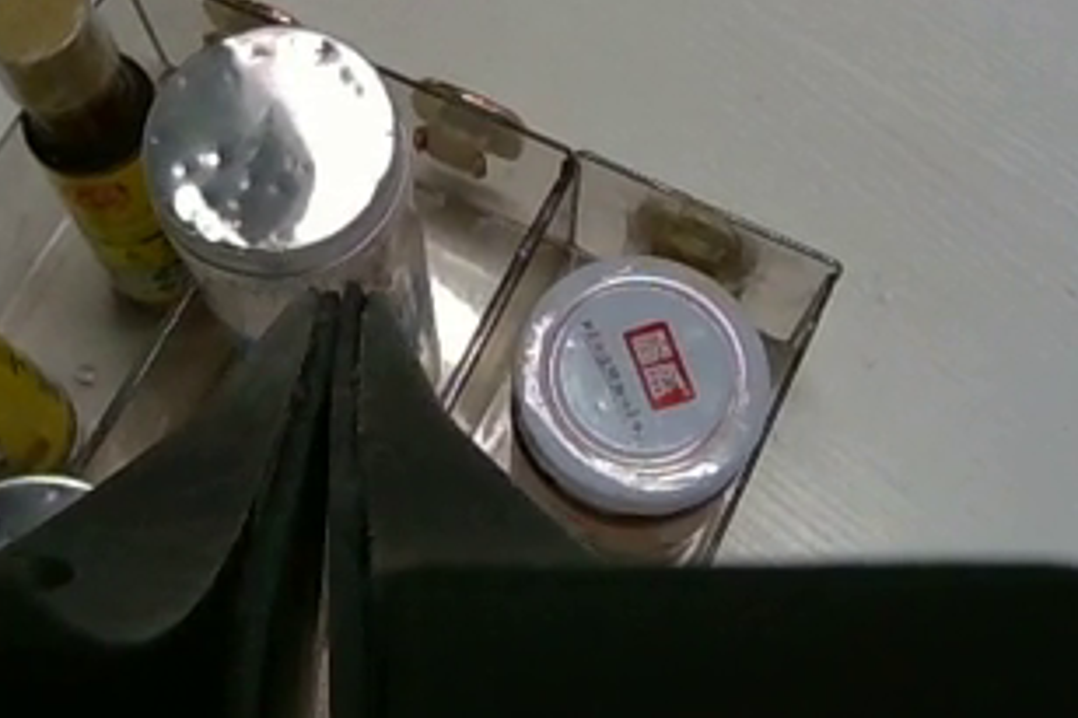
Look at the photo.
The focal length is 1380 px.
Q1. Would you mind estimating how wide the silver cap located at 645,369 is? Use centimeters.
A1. 6.0 cm

